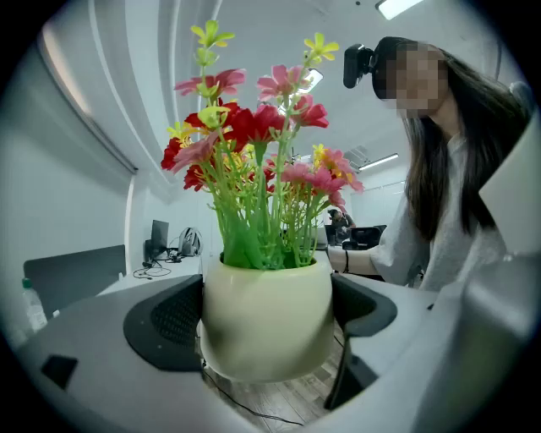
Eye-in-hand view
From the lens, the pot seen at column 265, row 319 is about 5cm away.
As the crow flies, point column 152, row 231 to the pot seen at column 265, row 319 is 135cm.
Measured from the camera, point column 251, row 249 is 7cm away.
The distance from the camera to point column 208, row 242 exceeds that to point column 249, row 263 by 203cm.
